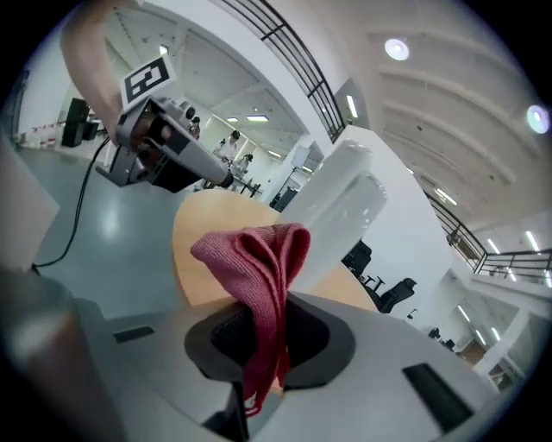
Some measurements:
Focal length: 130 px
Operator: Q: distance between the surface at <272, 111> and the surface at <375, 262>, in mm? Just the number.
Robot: 4528
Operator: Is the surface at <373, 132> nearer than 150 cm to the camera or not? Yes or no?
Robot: No.
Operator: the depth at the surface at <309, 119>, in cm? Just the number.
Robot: 237.6
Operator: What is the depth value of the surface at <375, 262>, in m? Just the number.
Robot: 2.299
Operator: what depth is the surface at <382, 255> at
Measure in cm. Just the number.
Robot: 224.3
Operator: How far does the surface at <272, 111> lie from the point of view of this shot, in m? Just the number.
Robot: 2.915
